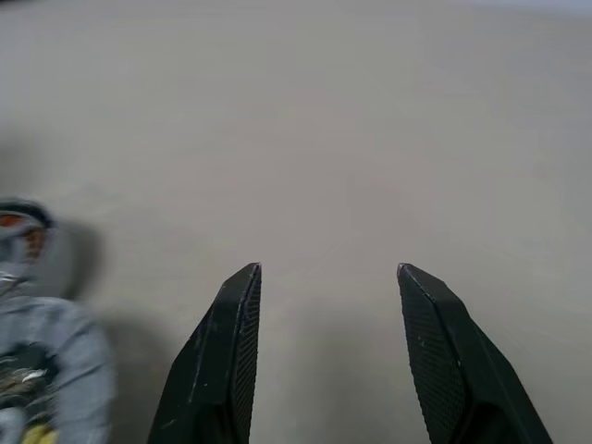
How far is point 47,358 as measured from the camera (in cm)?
12.9

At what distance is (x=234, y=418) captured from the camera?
0.214ft

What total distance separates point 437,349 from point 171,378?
5.2 cm

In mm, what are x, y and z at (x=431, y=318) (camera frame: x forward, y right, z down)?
(76, 29, 20)

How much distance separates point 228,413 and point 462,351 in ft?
0.144

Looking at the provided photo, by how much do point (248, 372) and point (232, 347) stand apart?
1.4 centimetres

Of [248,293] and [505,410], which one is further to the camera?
[248,293]

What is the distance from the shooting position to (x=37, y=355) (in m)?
0.130

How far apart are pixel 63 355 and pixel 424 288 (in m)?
0.124

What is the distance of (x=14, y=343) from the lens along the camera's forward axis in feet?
0.430

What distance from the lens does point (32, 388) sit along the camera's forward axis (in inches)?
4.96

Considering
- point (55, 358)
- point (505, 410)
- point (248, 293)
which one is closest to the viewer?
point (505, 410)

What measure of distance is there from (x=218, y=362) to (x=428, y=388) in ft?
0.148

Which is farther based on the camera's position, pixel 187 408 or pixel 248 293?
pixel 248 293

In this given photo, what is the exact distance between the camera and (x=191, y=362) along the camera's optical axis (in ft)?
0.220

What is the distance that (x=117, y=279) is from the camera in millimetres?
164

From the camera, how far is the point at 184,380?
0.210 ft

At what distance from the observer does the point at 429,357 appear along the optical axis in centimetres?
7.7

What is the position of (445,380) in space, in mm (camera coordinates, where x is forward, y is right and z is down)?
(69, 29, 30)

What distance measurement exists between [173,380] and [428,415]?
5.3 centimetres

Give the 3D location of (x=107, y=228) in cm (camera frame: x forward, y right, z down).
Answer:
(18.5, -9.4, 0.4)

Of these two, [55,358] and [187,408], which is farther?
[55,358]

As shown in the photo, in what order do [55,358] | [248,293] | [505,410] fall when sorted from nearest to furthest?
[505,410], [248,293], [55,358]
